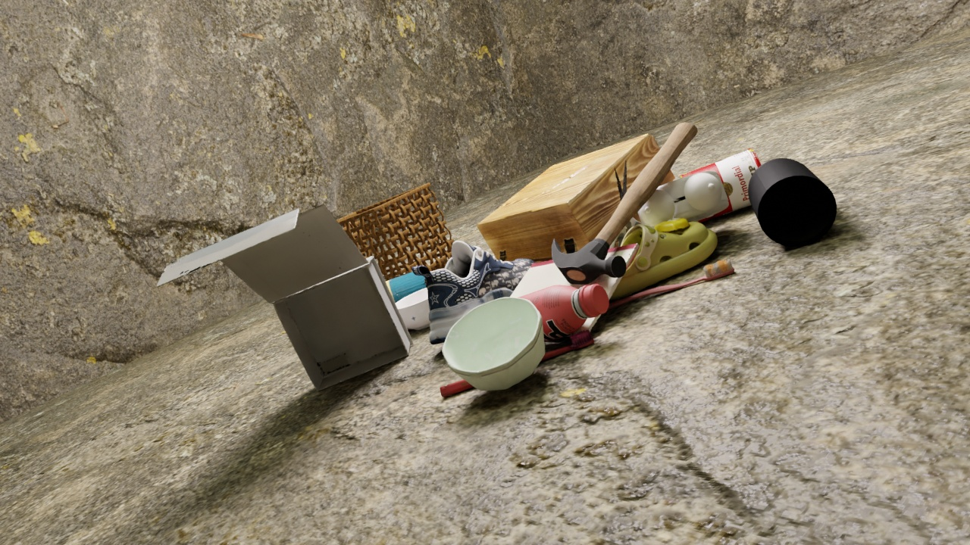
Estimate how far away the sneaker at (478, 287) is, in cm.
107.1
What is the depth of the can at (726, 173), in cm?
111.8
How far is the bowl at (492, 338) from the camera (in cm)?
77.6
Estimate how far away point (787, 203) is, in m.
0.87
